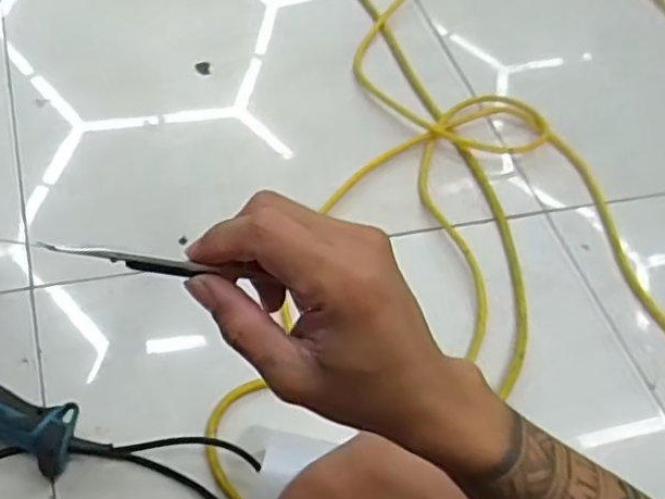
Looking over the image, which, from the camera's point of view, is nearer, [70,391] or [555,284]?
[70,391]

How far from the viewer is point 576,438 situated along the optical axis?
76.2 centimetres

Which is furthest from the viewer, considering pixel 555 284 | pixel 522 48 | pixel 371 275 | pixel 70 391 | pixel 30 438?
pixel 522 48

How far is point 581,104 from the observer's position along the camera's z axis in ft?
5.693

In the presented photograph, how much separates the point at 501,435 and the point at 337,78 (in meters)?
0.714

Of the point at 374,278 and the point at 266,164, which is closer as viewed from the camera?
the point at 374,278

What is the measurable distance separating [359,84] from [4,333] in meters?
0.563

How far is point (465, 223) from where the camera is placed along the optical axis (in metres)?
0.841

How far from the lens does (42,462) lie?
517mm

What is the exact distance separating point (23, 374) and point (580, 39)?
58.77 inches

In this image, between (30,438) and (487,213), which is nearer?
(30,438)

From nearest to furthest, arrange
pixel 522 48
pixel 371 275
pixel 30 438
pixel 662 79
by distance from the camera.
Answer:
1. pixel 371 275
2. pixel 30 438
3. pixel 662 79
4. pixel 522 48

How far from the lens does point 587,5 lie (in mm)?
1633

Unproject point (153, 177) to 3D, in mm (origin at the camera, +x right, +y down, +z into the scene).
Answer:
(-200, -79, 736)

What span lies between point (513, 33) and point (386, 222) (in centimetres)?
119.5

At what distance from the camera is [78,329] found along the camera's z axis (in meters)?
0.633

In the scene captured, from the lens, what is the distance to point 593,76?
1.684 metres

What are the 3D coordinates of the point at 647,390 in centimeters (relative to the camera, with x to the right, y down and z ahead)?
(31.9, 15.0, 73.5)

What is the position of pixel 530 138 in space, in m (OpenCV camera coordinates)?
(0.246, -0.136, 0.925)

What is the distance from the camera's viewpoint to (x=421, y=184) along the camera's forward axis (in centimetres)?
83.9

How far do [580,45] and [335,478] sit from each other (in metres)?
1.498

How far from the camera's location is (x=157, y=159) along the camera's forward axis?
0.739 m

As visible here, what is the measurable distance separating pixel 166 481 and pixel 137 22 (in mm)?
676
